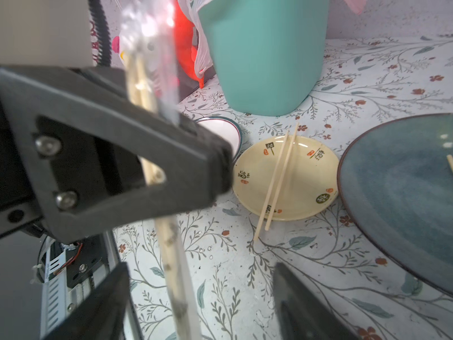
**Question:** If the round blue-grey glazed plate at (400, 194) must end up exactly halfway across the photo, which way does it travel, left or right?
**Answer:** left

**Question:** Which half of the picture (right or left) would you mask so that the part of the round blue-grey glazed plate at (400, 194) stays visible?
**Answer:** left

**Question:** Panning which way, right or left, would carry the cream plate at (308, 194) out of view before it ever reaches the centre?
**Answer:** left

